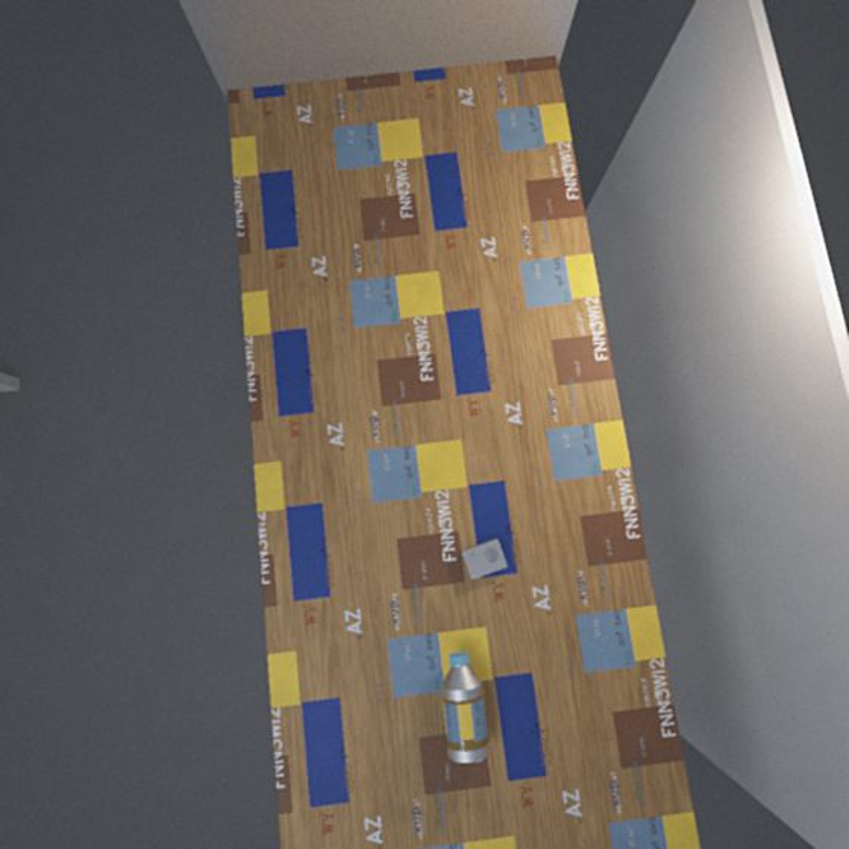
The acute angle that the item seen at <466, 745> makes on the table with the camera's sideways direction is 84°.
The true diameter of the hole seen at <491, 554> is 0.023 m.
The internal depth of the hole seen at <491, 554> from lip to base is 0.007 m.
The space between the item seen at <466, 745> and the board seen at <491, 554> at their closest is 0.109 m.
